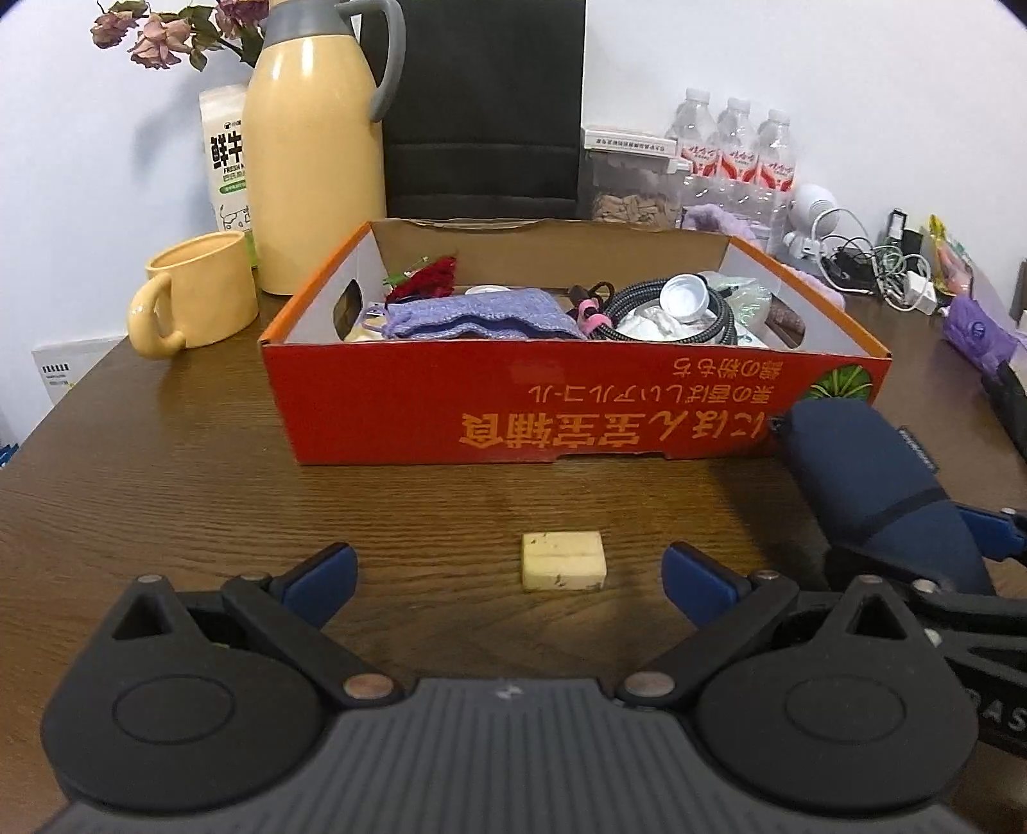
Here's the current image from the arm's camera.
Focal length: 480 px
Q: To grasp the pale yellow block near (563, 560), what opening width is needed? Roughly is fine.
A: 0.03 metres or so.
Q: Could you work out the distance between the red box near (578, 411) and the milk carton near (226, 161)? Roughly is fine.
A: Straight line: 0.49 metres.
